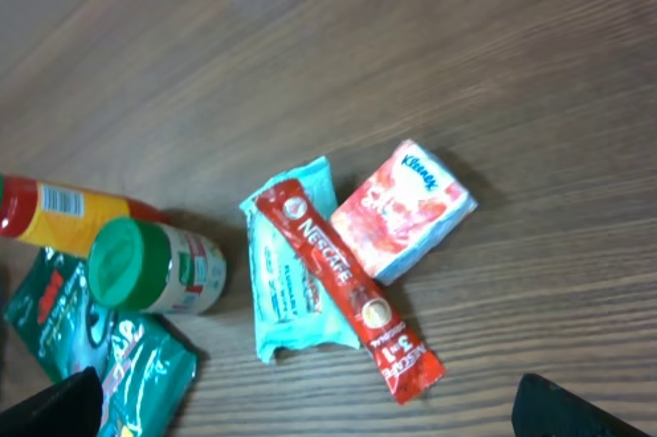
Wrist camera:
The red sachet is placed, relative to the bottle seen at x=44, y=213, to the right in this shot.
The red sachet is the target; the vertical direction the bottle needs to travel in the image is down.
